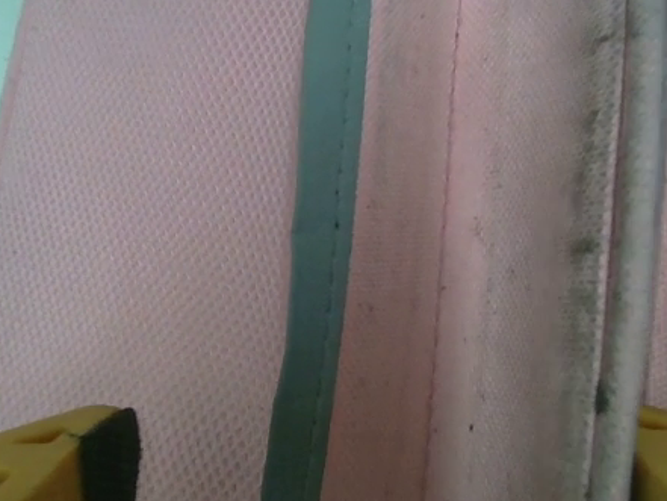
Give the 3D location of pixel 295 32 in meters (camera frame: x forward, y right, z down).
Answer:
(0.111, -0.007, -0.042)

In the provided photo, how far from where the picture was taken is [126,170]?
0.399 feet

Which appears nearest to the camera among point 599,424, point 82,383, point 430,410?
point 599,424

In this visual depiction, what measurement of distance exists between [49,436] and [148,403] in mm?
34

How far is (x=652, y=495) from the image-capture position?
6.9cm

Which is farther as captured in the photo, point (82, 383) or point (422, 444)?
point (82, 383)

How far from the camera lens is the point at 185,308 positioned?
11.6 cm

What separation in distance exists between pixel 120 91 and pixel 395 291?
0.074 m

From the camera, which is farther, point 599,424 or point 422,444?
point 422,444

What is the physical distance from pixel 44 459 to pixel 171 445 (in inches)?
1.54

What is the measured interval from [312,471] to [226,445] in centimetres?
1.9

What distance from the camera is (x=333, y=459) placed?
0.099 m

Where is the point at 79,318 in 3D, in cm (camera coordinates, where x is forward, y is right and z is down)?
(12.1, -5.1, 1.4)

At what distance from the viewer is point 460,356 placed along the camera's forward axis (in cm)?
9.2

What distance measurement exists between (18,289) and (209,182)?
49mm

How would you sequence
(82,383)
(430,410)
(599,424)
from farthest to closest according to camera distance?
(82,383)
(430,410)
(599,424)

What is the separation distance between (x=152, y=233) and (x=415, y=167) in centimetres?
5.6

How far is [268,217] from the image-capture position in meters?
0.112

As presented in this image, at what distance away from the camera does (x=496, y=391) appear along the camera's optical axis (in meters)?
0.088

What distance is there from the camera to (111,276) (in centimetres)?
12.0

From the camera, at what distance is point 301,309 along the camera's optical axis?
103 millimetres

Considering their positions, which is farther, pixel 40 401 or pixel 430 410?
pixel 40 401

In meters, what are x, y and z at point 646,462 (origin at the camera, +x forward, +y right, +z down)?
(0.070, 0.037, 0.025)
